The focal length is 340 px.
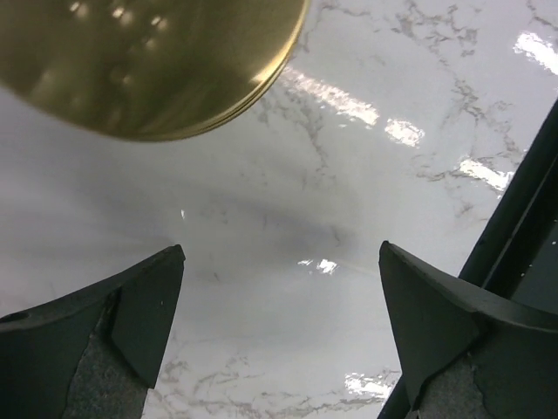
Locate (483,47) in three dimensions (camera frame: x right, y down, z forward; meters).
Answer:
(0.094, -0.077, 0.159)

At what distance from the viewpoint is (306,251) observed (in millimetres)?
170

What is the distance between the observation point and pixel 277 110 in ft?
0.492

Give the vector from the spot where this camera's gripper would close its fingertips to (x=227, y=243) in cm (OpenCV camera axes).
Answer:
(-2.5, -0.3, 1.2)

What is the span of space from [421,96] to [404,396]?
0.176 meters

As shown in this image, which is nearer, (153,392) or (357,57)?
(357,57)

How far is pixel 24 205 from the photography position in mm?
141

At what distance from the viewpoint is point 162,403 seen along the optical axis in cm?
17.8

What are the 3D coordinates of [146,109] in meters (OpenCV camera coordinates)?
(-0.032, -0.023, 0.079)

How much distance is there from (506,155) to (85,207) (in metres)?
0.205

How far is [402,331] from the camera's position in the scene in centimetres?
12.0

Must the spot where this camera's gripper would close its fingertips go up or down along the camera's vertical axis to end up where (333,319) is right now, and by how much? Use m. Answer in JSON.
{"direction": "down", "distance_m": 0.040}

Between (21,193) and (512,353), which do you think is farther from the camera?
(21,193)

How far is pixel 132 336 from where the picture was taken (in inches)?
3.93

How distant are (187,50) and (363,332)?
0.166 m

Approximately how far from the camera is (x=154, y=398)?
0.176 m

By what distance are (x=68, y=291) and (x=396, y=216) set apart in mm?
160

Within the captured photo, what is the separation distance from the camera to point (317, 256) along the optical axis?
17.2 cm

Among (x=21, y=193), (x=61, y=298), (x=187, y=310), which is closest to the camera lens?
(x=61, y=298)

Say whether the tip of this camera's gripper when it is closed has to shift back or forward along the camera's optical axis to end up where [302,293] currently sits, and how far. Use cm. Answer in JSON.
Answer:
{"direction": "forward", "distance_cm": 2.6}

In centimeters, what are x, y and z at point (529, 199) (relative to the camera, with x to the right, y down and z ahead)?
(13.8, -0.6, 19.0)

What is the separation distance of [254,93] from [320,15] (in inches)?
3.32

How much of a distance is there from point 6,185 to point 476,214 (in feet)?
0.727

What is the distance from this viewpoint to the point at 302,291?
175 millimetres

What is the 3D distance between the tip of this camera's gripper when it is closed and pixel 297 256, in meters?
0.023

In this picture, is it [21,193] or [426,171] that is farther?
[426,171]

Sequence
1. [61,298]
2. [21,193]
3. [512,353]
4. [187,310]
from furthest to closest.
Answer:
[187,310]
[21,193]
[61,298]
[512,353]
